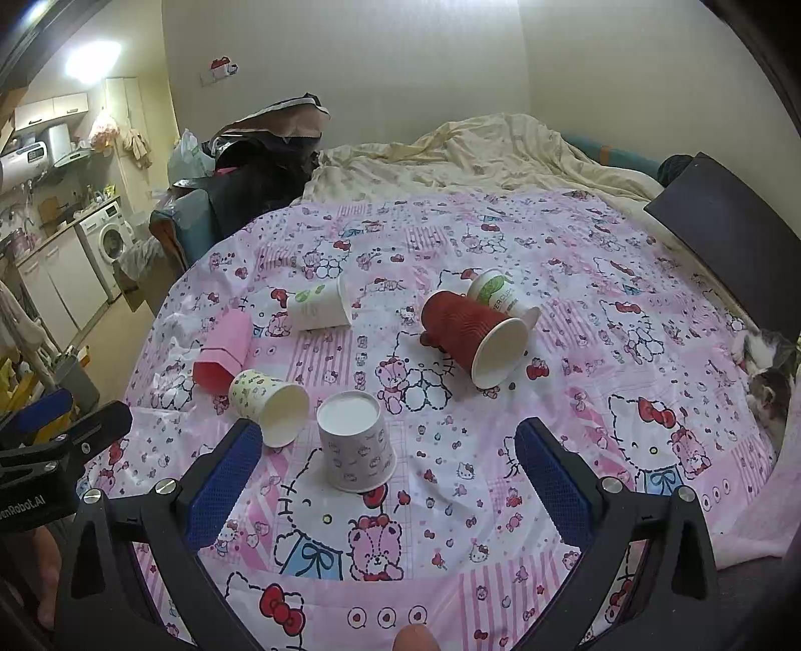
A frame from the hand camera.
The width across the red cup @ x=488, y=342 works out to 70 mm.
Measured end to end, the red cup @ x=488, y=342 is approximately 129 mm.
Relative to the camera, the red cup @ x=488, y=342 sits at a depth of 297 mm.
